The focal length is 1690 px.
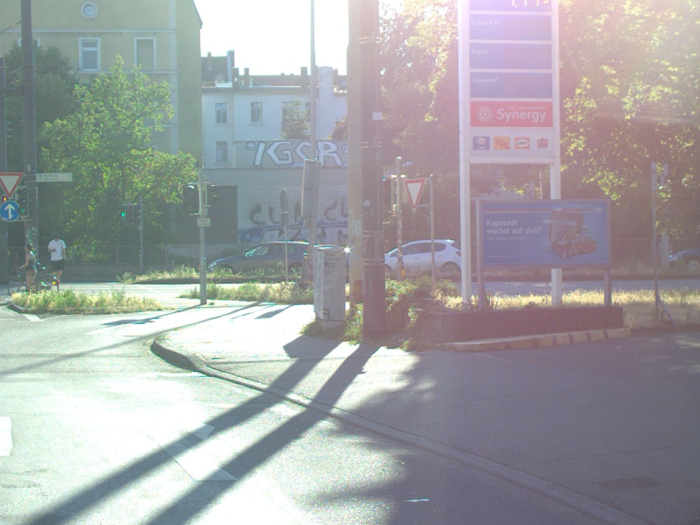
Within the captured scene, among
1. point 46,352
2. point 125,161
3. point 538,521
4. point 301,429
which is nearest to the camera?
point 538,521

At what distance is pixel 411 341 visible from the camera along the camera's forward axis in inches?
942

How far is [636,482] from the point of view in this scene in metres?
11.0

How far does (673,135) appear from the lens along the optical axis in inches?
1352

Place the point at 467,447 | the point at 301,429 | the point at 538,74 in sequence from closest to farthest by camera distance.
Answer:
1. the point at 467,447
2. the point at 301,429
3. the point at 538,74

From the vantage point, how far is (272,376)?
68.2ft

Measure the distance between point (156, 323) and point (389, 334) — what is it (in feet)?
36.3

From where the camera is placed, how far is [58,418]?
15839 mm

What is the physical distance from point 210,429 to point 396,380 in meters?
4.21

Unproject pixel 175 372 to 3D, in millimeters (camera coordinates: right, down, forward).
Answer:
(-2307, 1450, 22351)

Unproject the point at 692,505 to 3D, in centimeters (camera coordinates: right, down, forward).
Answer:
(204, 144, 1007)

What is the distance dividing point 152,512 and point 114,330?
2229cm

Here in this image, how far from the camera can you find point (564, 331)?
2266 cm

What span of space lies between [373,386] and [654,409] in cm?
452

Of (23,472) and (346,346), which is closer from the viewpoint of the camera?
(23,472)

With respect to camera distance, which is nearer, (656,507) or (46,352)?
(656,507)

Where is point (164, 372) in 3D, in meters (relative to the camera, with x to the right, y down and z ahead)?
(-2.45, 1.45, 22.31)

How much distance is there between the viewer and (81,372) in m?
21.8

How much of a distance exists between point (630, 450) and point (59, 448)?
4.44 m

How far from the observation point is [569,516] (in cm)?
1003

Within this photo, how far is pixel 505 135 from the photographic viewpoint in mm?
29515

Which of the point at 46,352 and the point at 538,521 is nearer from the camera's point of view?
the point at 538,521

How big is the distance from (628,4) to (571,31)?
18.1 ft
